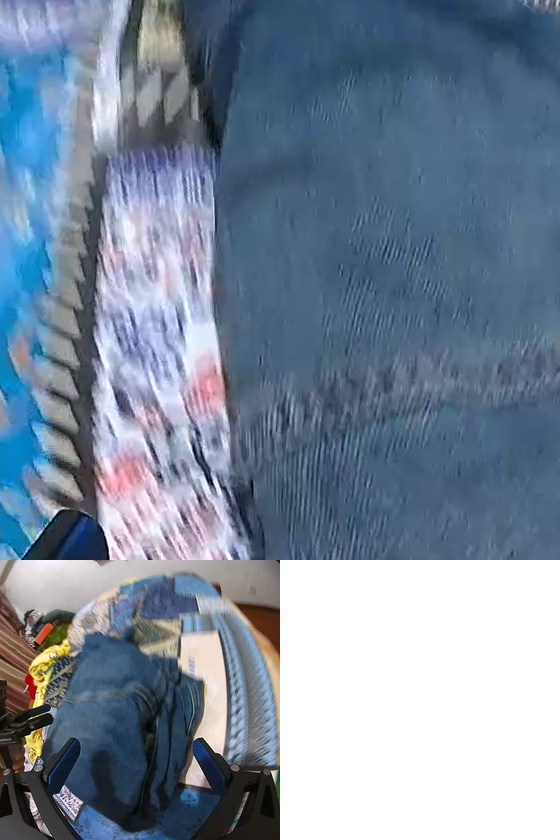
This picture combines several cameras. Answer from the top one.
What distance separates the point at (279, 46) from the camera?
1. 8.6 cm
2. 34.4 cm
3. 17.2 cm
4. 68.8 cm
3.
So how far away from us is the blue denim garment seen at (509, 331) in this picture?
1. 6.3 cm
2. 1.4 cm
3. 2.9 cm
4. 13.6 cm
4.
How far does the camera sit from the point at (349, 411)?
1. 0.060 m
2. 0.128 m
2.
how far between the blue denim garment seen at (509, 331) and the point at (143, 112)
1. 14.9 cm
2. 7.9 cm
1.
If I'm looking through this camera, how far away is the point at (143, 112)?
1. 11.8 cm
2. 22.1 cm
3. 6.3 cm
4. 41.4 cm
2.
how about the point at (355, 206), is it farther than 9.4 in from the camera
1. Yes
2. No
2.
